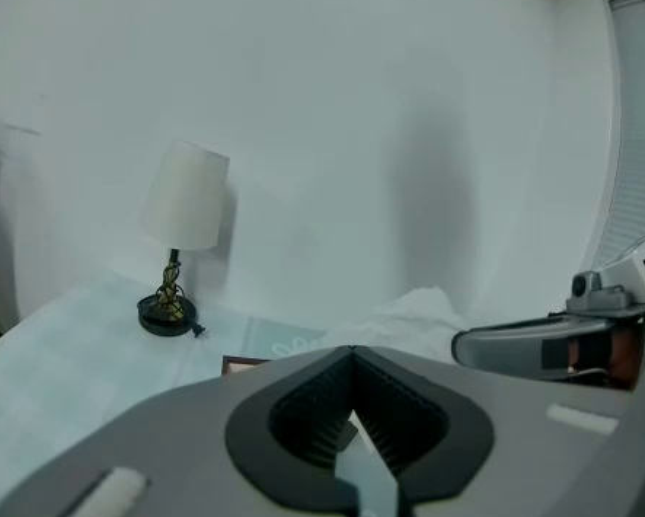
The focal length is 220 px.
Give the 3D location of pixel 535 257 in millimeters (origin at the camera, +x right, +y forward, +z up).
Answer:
(680, 515, -5)

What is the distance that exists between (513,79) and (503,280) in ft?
2.42

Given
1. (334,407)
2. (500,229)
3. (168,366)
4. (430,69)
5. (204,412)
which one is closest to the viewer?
(204,412)

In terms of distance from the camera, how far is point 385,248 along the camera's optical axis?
58.7 cm

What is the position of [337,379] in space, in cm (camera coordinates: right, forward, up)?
(0.5, 8.9, -5.2)

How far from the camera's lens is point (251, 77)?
41.8 cm

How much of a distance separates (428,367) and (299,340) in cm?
53.9

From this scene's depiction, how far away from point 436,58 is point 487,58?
22.4 cm

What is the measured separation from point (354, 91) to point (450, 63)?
1.080 ft

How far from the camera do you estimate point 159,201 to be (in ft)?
1.09

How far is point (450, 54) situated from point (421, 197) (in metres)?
0.46

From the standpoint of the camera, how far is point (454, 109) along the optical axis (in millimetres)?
480

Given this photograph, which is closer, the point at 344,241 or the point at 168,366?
the point at 168,366

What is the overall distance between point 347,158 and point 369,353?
1.642 feet

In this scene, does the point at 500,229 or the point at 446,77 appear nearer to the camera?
the point at 446,77

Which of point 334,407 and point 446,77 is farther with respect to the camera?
point 446,77

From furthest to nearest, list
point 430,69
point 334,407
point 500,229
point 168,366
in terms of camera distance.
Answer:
point 500,229, point 430,69, point 168,366, point 334,407

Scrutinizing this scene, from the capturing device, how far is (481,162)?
53.8 centimetres

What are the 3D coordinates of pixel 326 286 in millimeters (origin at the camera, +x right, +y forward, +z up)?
(11, 600, -76)

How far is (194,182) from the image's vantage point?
1.110 ft

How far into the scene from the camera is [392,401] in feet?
0.23

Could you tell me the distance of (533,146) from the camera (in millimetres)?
530

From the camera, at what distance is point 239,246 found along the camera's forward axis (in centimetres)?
53.8
